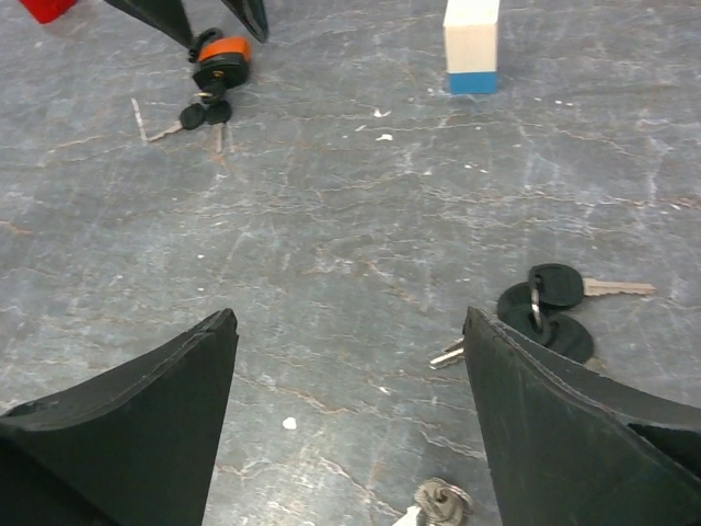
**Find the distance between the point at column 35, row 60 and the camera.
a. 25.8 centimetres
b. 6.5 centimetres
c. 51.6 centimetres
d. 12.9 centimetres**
c.

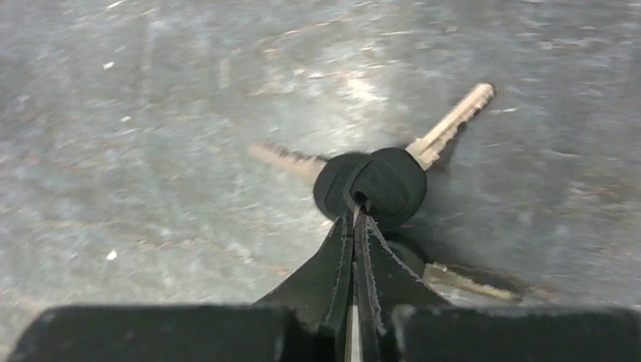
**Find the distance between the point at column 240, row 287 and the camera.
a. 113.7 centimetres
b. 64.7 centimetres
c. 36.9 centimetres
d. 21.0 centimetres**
d.

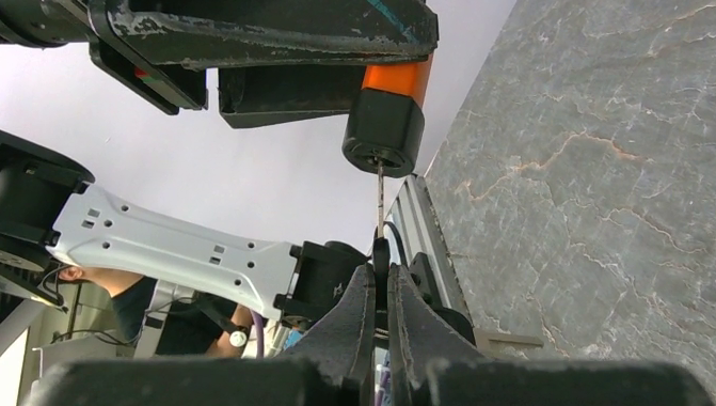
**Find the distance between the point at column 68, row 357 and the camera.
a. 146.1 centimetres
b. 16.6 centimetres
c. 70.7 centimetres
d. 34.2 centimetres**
c.

